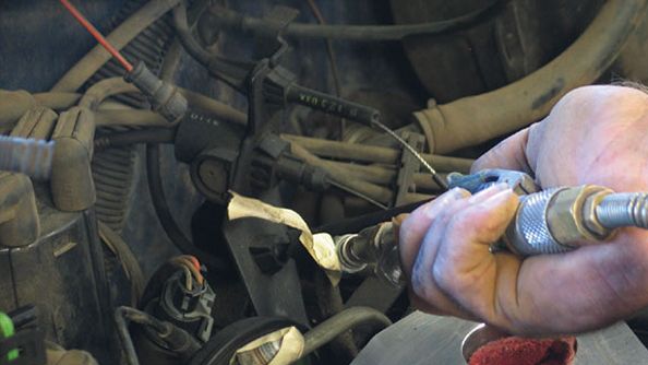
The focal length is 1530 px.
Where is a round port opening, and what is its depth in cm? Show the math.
Pixel: (516, 354)
Edges: (463, 351), (574, 357)
Span in pixels = sqrt((574 - 463)**2 + (357 - 351)**2) = 111 px
Actual span ~ 4.7 cm
Distance from the camera = focal length * actual span / span in pixels = 1530 * 4.7 / 111 = 64.8 cm
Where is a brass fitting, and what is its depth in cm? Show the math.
Pixel: (577, 215)
Edges: (567, 246), (587, 185)
Span in pixels = sqrt((587 - 567)**2 + (246 - 185)**2) = 64 px
Actual span ~ 2.3 cm
Distance from the camera = focal length * actual span / span in pixels = 1530 * 2.3 / 64 = 55.0 cm
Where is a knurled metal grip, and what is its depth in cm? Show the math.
Pixel: (532, 226)
Edges: (528, 255), (539, 191)
Span in pixels = sqrt((539 - 528)**2 + (255 - 191)**2) = 65 px
Actual span ~ 2.4 cm
Distance from the camera = focal length * actual span / span in pixels = 1530 * 2.4 / 65 = 56.5 cm
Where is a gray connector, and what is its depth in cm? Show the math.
Pixel: (73, 161)
Edges: (71, 211), (75, 107)
Span in pixels = sqrt((75 - 71)**2 + (211 - 107)**2) = 104 px
Actual span ~ 4.2 cm
Distance from the camera = focal length * actual span / span in pixels = 1530 * 4.2 / 104 = 61.8 cm
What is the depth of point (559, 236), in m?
0.551
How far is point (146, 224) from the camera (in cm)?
85.7
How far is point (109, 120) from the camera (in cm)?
77.0
